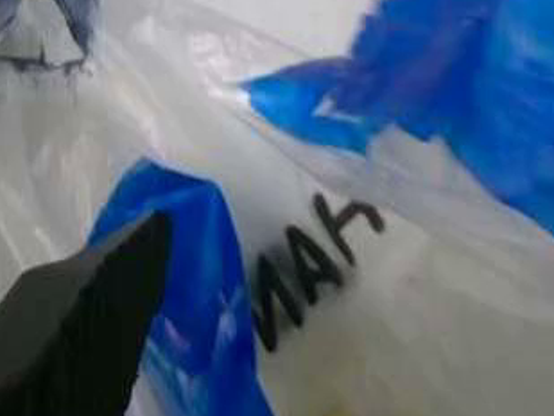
distance from the surface at column 547, row 78 to the surface at column 467, row 121? Answer in a sentence.
They're about 0.9 in apart.
Under 9 in from the camera, the surface at column 459, row 22?
yes
How far is the surface at column 212, row 131 from the surface at column 135, row 128? Tell me briefly.
Somewhere around 1.4 in.
